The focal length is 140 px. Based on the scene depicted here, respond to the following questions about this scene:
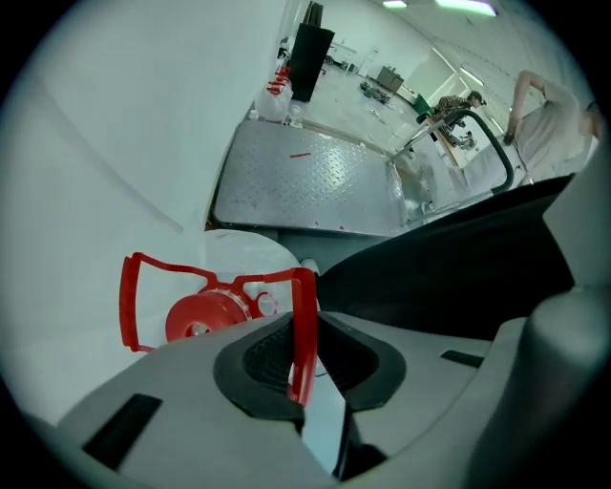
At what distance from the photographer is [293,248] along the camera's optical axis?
733mm

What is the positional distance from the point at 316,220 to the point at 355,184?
327mm

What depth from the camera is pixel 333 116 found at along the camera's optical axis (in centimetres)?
164.0

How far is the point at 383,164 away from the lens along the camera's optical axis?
841 millimetres

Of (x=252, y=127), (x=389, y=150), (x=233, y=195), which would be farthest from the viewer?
(x=389, y=150)

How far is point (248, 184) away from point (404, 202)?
90.4 cm

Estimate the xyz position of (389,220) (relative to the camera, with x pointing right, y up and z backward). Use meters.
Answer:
(0.479, 0.130, -0.738)

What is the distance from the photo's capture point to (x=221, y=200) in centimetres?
51.1

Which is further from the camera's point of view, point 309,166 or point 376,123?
point 376,123

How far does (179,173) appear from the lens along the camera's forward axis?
32.7 cm

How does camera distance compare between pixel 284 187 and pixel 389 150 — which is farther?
pixel 389 150

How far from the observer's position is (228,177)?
53.9cm

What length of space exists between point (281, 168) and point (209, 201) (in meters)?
0.348

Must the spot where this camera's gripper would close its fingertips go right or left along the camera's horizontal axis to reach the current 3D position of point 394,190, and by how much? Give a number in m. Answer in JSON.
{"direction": "right", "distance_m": 0.567}

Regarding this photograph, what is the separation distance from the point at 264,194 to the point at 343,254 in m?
0.519

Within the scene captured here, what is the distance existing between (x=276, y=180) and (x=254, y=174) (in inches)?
3.95

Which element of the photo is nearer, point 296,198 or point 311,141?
point 296,198

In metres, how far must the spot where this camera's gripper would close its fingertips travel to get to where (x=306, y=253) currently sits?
0.638

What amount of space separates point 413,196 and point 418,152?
0.921 m

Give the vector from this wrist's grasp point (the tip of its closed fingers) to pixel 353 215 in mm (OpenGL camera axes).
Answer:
(226, 188, -558)

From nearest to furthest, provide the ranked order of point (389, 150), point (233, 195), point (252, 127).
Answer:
1. point (233, 195)
2. point (252, 127)
3. point (389, 150)

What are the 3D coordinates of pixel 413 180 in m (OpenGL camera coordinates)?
(1.360, 0.780, -1.465)

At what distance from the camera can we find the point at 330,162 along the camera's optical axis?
0.701 metres

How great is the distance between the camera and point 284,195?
59.0 cm

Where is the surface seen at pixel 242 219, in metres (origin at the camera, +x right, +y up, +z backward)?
(-0.242, 0.092, -0.519)

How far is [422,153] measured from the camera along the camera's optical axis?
0.614 metres
